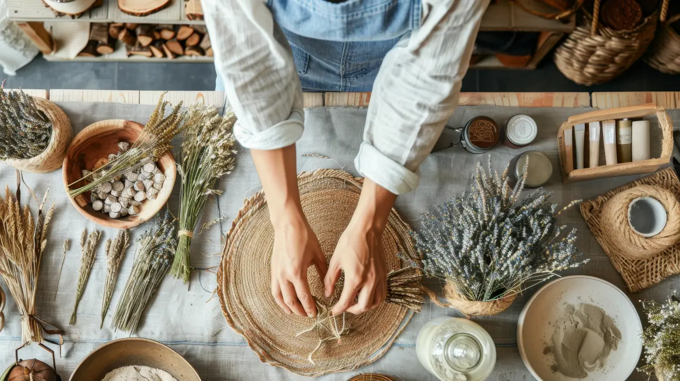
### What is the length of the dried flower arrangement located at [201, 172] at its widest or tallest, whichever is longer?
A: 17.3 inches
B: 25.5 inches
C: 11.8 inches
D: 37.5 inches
C: 11.8 inches

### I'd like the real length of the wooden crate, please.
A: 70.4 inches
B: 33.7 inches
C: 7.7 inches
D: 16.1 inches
C: 7.7 inches

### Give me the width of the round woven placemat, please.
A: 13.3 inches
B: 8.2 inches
A: 13.3 inches

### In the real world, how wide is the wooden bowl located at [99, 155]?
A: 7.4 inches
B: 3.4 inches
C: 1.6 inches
A: 7.4 inches

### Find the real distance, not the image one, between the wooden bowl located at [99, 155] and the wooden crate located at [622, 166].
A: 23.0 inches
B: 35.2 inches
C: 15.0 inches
B: 35.2 inches

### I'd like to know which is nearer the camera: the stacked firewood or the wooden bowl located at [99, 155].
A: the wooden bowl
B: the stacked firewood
A: the wooden bowl

